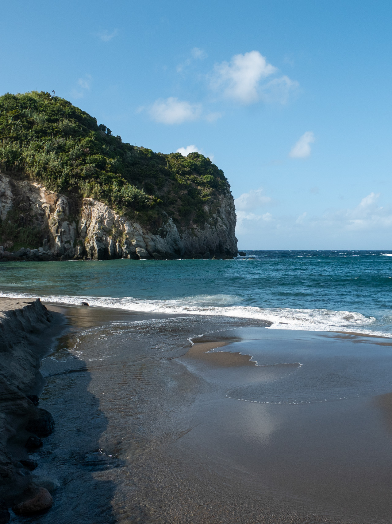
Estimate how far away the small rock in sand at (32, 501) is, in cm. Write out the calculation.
Opposite edges: (14, 505), (51, 505)
True span ≈ 29.6 cm
Span in the image = 51 - 14 = 37 px
Focal length ≈ 380 px
Distance from the camera = focal length * true span / span in the image = 380 * 29.6 / 37 = 304.0 cm
